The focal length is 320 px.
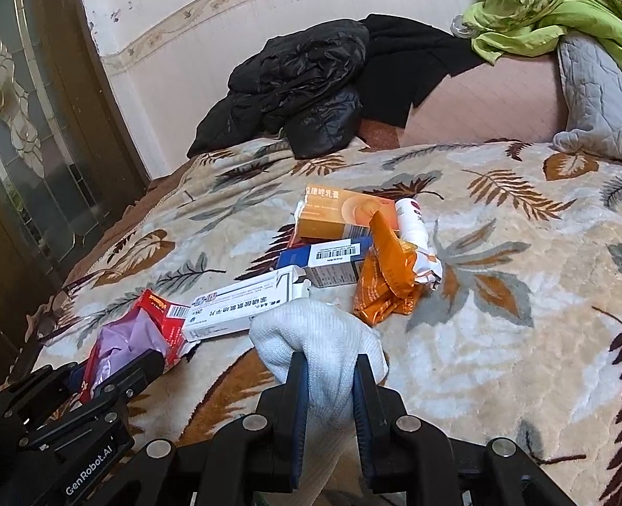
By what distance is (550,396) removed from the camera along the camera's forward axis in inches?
5.56

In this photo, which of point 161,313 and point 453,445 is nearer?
point 453,445

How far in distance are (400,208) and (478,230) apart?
0.293 feet

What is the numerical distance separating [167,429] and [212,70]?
1.071 meters

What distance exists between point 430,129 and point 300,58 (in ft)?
1.076

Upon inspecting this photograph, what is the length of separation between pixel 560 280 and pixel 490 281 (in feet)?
0.238

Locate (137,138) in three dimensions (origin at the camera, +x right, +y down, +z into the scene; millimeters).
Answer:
(-688, -467, 1057)

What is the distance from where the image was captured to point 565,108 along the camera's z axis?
0.453 m

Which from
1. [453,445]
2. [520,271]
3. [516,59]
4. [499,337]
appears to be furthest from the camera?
[516,59]

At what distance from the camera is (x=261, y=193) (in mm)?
535

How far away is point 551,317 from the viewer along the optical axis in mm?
191

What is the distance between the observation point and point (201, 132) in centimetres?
81.1

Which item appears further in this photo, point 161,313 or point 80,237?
point 80,237

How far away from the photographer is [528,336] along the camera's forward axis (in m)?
0.187

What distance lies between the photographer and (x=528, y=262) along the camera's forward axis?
0.247m

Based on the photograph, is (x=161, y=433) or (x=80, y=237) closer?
(x=161, y=433)

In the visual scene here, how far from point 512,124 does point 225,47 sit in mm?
876

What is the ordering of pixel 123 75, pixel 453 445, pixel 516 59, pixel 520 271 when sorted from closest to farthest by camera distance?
1. pixel 453 445
2. pixel 520 271
3. pixel 516 59
4. pixel 123 75

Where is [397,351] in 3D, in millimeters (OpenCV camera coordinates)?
(63, 71, 214)

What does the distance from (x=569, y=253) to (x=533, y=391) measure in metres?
0.171

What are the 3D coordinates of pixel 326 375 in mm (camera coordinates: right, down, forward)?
(5, 44, 108)

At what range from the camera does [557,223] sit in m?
0.279

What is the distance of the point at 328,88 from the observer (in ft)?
1.928
